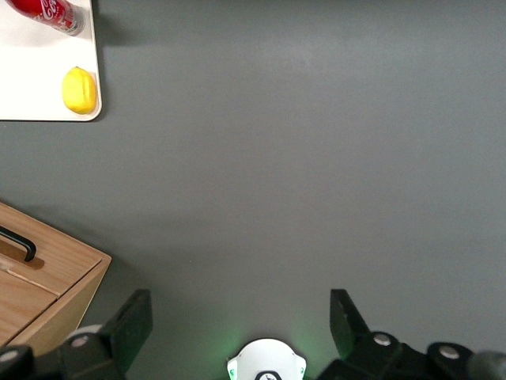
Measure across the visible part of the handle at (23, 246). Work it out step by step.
True span ≈ 6.8 cm
Edges: (7, 229), (33, 256)
Span in pixels = √((33 − 7)² + (256 − 229)²) = 37 px
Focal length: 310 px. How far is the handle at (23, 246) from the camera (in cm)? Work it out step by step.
Depth = focal length × true span ÷ span in pixels = 310 × 6.8 ÷ 37 = 57.0 cm
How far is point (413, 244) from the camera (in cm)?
67.8
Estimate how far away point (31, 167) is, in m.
0.610
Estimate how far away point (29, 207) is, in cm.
62.9
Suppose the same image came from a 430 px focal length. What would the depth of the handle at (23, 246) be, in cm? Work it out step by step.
Depth = focal length × true span ÷ span in pixels = 430 × 6.8 ÷ 37 = 79.0 cm
